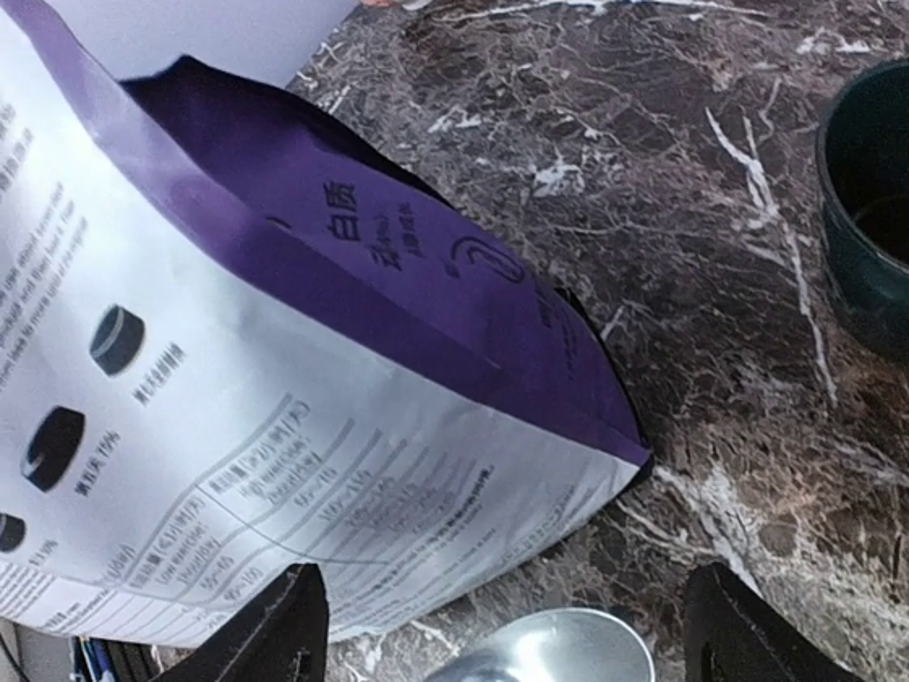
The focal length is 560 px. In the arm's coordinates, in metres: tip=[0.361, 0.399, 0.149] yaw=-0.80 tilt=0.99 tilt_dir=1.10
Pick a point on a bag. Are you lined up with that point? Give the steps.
Bag: pixel (276, 363)
Going straight down, the gripper lands at: (657, 580)
Offset right in the picture ≈ -0.014 m
Offset up in the picture ≈ 0.032 m
Picture right, in the arm's axes = (cos(yaw), sin(yaw)) = (cos(-0.80), sin(-0.80)) = (0.697, -0.717)
Picture up, in the arm's axes = (-sin(yaw), cos(yaw)) = (0.717, 0.697)
Move = offset right × picture right + offset up × picture up = -0.014 × (0.697, -0.717) + 0.032 × (0.717, 0.697) = (0.013, 0.032) m
Goal = tip + move = (0.361, 0.399) + (0.013, 0.032) = (0.374, 0.431) m
Length of the move = √(0.013² + 0.032²) = 0.035 m
Lined up (within 0.02 m)? 0.035 ≥ 0.02, so no
